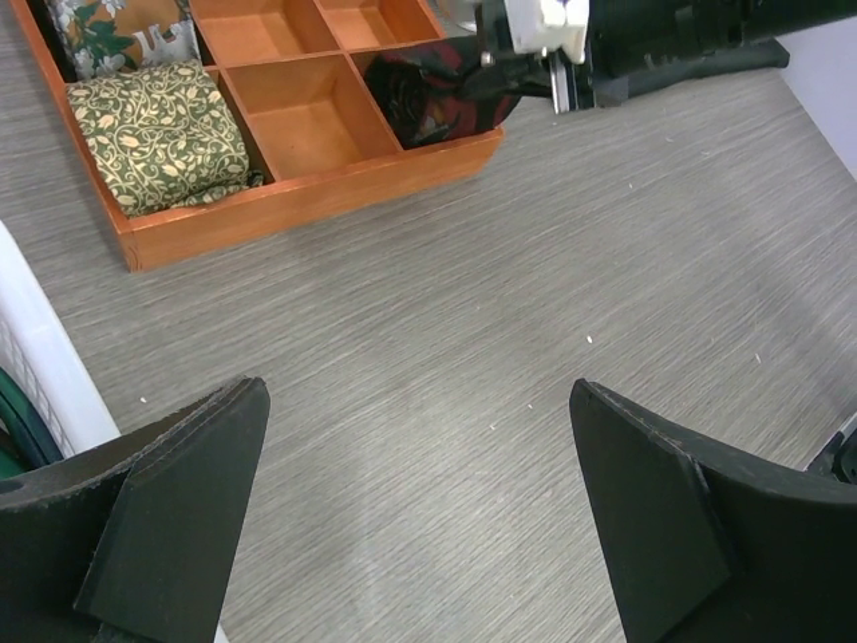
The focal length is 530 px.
Grasp planning: width of the green roll?

6.7 centimeters

Depth estimate for the green roll, please.

25.1 centimeters

